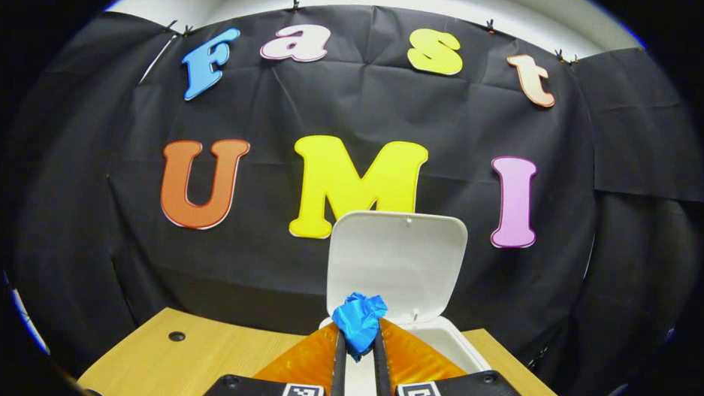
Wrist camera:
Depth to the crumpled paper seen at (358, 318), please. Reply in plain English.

The camera sees the crumpled paper seen at (358, 318) at a depth of 12.4 cm.

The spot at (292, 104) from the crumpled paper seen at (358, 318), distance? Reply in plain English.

The distance of the spot at (292, 104) from the crumpled paper seen at (358, 318) is about 70.2 cm.

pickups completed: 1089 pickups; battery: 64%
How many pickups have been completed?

1089 pickups

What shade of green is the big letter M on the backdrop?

It's yellow, not green.

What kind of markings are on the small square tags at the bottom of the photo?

They have blocky black-and-white patterns.

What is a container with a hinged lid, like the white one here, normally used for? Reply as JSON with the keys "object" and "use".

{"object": "lidded container", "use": "holding things and keeping them covered"}

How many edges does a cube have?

12 edges

